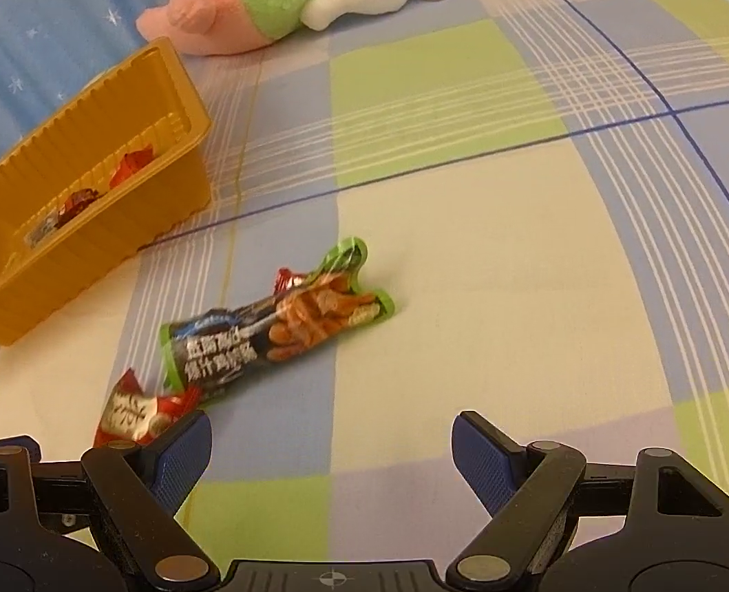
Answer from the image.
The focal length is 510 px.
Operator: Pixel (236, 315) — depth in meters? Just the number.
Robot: 0.246
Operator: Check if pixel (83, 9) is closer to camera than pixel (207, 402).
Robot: Nope.
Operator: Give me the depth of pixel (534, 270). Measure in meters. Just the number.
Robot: 0.243
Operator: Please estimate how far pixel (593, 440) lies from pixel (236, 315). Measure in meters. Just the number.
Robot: 0.172
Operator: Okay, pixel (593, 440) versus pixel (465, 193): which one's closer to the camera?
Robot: pixel (593, 440)
